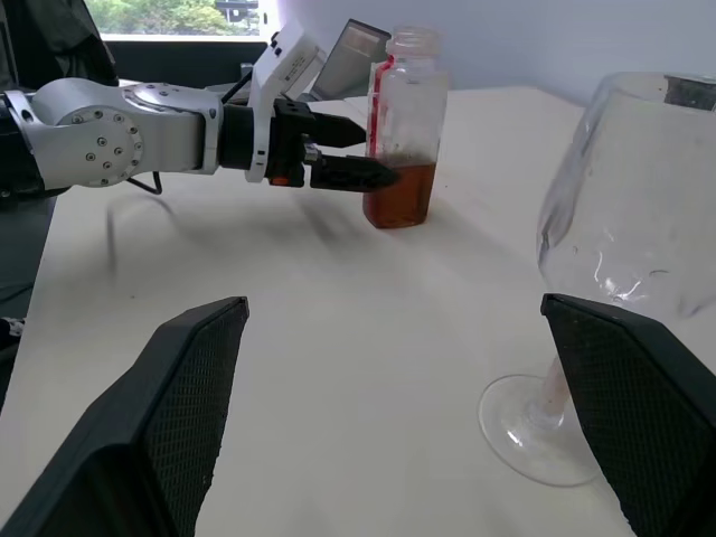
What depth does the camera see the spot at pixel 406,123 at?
It's roughly 0.363 metres from the lens.
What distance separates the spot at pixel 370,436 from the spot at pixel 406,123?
Best guess: 0.248 metres.
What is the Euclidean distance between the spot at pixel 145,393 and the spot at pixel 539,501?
0.216 metres or so.
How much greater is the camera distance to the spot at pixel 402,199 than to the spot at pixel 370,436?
Approximately 0.162 metres.
